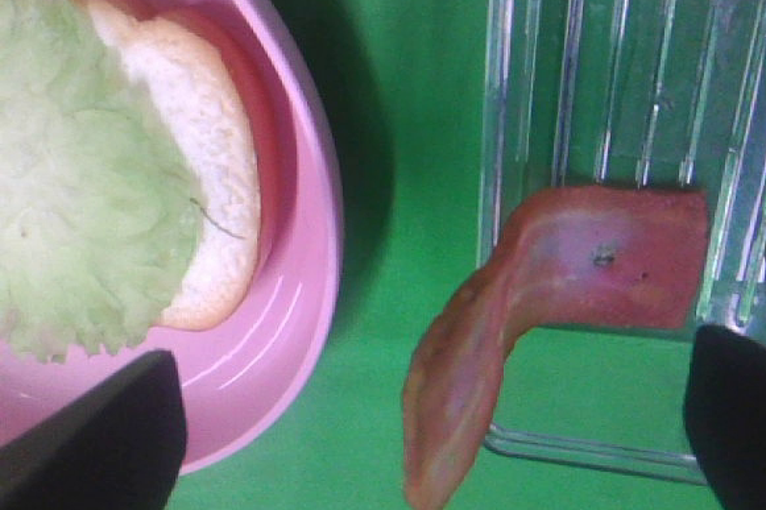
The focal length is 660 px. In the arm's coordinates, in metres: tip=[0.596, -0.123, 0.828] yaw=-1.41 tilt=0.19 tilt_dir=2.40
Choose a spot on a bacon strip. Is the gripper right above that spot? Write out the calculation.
Bacon strip: at (587, 255)
Going straight down, the gripper lands at: (422, 386)
Error right in the picture ≈ 0.039 m
Error up in the picture ≈ -0.011 m (as if seen from straight overhead; perspective puts the point's pixel above the landing spot)
Picture right, in the arm's axes = (cos(yaw), sin(yaw)) = (cos(-1.41), sin(-1.41)) = (0.160, -0.987)
Picture up, in the arm's axes = (-sin(yaw), cos(yaw)) = (0.987, 0.160)
Move = error right · picture right + error up · picture up = 0.039 · (0.160, -0.987) + (-0.011) · (0.987, 0.160) = (-0.005, -0.040) m
New position = tip + move = (0.596, -0.123) + (-0.005, -0.040) = (0.591, -0.163) m
Distance to move = √((-0.005)² + (-0.040)²) = 0.040 m
Lined up (within 0.02 m)? 0.040 ≥ 0.02, so no
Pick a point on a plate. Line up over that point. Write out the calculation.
Plate: at (244, 369)
Going straight down, the gripper lands at: (422, 386)
Error right in the picture ≈ -0.066 m
Error up in the picture ≈ -0.062 m (as if seen from straight overhead; perspective puts the point's pixel above the landing spot)
Picture right, in the arm's axes = (cos(yaw), sin(yaw)) = (cos(-1.41), sin(-1.41)) = (0.160, -0.987)
Picture up, in the arm's axes = (-sin(yaw), cos(yaw)) = (0.987, 0.160)
Move = error right · picture right + error up · picture up = -0.066 · (0.160, -0.987) + (-0.062) · (0.987, 0.160) = (-0.072, 0.055) m
New position = tip + move = (0.596, -0.123) + (-0.072, 0.055) = (0.524, -0.068) m
Distance to move = √((-0.072)² + 0.055²) = 0.091 m
Lined up already (within 0.02 m)? 0.091 ≥ 0.02, so no
